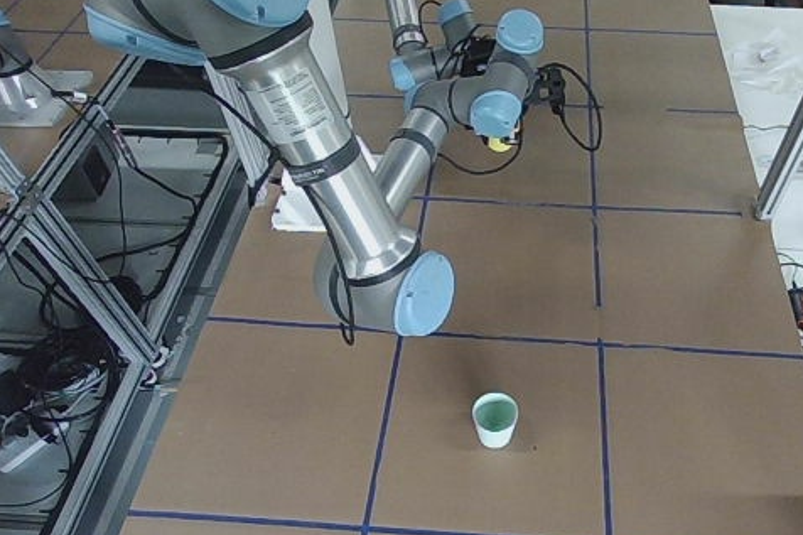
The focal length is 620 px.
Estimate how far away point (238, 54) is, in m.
0.61
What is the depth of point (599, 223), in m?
1.44
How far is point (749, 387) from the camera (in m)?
1.18
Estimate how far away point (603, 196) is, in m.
1.49
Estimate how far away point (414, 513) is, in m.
1.04
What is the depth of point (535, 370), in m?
1.20
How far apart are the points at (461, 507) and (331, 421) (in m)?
0.29
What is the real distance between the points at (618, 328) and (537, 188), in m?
0.45
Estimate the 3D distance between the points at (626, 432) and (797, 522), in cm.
30.8
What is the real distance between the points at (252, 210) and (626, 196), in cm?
88.2
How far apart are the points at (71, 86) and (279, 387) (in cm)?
125.8
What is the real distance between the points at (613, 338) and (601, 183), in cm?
46.9
